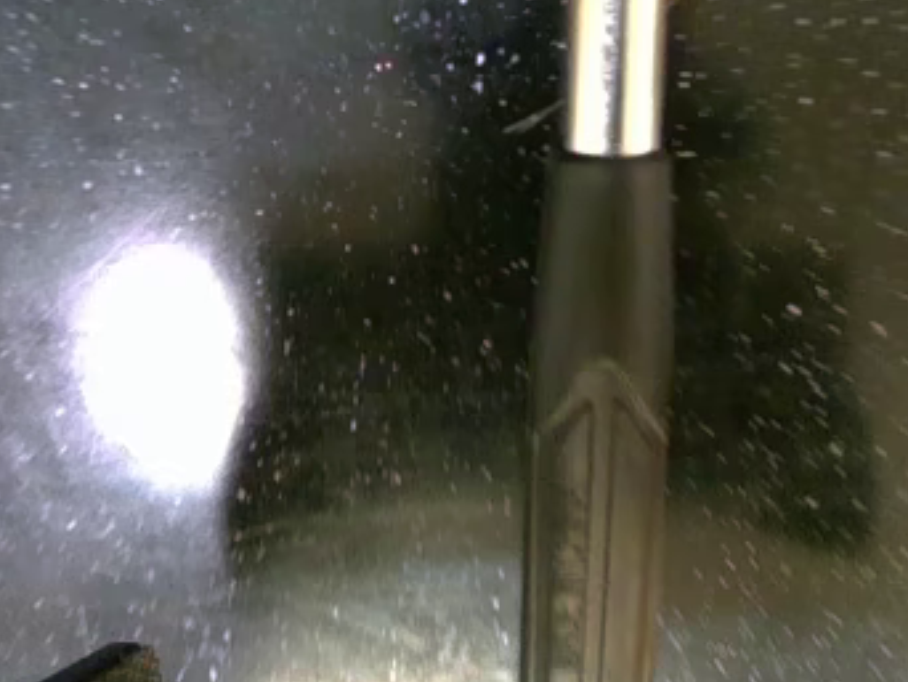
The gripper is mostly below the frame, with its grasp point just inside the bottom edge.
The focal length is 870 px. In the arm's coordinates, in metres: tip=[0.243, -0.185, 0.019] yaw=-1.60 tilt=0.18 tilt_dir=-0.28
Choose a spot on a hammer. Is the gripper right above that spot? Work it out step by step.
Hammer: pixel (596, 486)
Where the gripper would land: (564, 624)
Error right in the image ~ 0.003 m
Error up in the image ~ 0.018 m
Image right, in the arm's axes = (cos(yaw), sin(yaw)) = (cos(-1.60), sin(-1.60)) = (-0.029, -1.000)
Image up, in the arm's axes = (-sin(yaw), cos(yaw)) = (1.000, -0.029)
Move = error right * image right + error up * image up = 0.003 * (-0.029, -1.000) + 0.018 * (1.000, -0.029) = (0.018, -0.004) m
New position = tip + move = (0.243, -0.185) + (0.018, -0.004) = (0.261, -0.189) m
Distance to move = sqrt(0.018**2 + (-0.004)**2) = 0.018 m
Lined up (within 0.02 m)? 0.018 < 0.02, so yes
